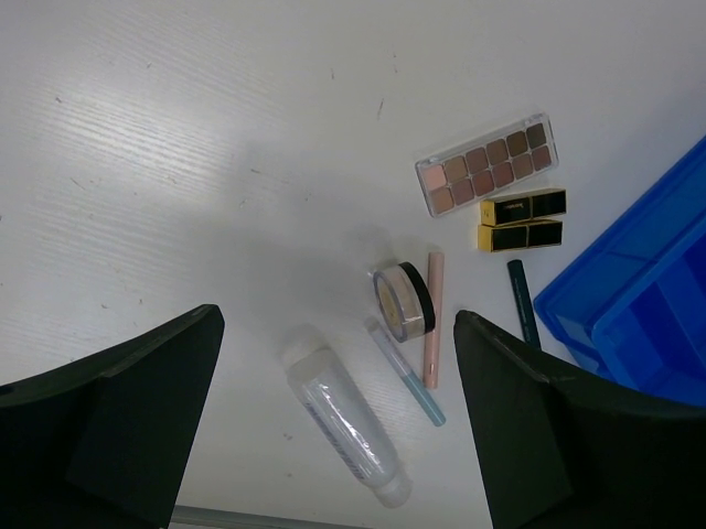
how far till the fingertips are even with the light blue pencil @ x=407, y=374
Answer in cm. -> 9.8 centimetres ahead.
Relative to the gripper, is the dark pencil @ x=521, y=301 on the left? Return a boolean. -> False
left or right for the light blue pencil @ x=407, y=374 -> Should be right.
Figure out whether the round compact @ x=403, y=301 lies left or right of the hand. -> Right, I think.
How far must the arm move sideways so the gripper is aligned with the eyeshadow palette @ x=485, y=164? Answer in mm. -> That's 121 millimetres to the right.
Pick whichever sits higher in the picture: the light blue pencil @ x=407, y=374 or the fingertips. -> The fingertips are higher in the picture.
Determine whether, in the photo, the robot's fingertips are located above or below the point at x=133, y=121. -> In the photo, the robot's fingertips are below the point at x=133, y=121.
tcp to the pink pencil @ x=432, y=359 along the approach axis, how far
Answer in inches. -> 4.3 inches or so.
